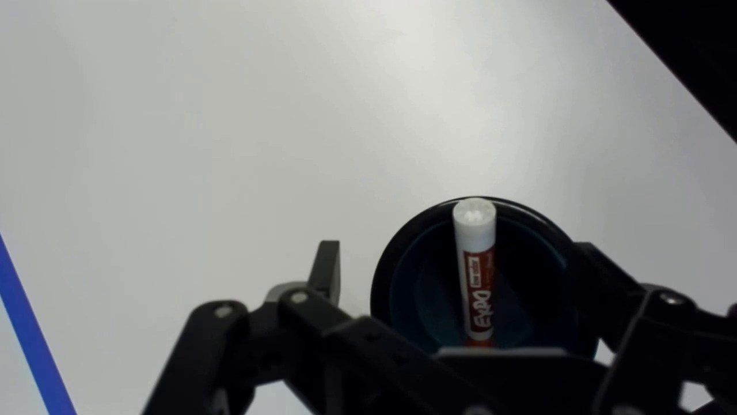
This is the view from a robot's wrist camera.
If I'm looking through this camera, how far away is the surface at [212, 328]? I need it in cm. 10.1
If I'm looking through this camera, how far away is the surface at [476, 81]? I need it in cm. 29.6
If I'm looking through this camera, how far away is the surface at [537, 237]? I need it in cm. 19.4
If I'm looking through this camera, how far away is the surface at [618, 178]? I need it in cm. 27.1
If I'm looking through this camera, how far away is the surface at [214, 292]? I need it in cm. 31.5
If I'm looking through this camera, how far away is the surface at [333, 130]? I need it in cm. 31.3
